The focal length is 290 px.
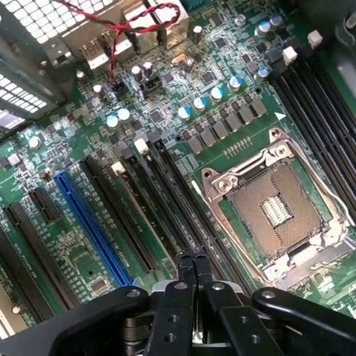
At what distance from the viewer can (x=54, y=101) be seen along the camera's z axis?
0.20m

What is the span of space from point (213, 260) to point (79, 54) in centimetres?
16.7

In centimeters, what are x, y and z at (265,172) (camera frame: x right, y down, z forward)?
(6.1, -0.3, 20.6)

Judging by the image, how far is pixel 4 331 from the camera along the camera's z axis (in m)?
0.18

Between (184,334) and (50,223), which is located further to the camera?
(50,223)

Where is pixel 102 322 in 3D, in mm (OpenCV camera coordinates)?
(-23, 44, 88)

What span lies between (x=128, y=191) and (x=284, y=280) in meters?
0.12

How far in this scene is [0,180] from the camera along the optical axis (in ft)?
0.67

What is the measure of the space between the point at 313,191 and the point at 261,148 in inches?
1.90

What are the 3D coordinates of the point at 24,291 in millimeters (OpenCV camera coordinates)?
(-104, 78, 194)

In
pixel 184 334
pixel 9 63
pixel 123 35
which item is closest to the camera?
pixel 184 334

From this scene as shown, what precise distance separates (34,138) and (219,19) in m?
0.16

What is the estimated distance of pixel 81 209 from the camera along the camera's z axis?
0.19m

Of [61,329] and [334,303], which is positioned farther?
[334,303]

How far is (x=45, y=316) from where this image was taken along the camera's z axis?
0.20m

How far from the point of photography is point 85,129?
206 mm

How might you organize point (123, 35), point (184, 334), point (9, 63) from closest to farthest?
point (184, 334) < point (9, 63) < point (123, 35)

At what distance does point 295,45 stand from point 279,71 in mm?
31

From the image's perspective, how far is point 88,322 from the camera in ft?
0.28

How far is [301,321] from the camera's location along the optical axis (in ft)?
0.30

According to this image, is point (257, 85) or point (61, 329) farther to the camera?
point (257, 85)

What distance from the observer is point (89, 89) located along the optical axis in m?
0.21

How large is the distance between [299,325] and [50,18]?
0.18 meters
